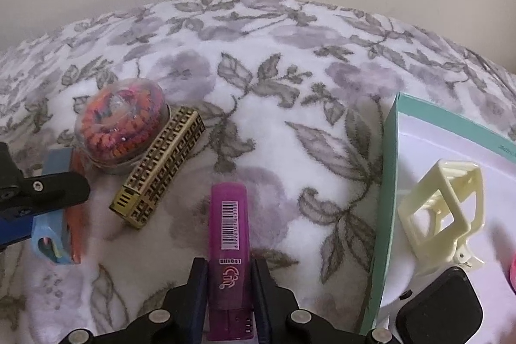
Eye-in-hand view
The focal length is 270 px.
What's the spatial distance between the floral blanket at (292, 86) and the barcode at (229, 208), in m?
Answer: 0.12 m
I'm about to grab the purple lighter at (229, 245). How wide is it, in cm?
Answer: 2 cm
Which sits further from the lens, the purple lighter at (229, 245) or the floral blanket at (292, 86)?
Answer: The floral blanket
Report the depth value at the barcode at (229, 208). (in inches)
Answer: 5 in
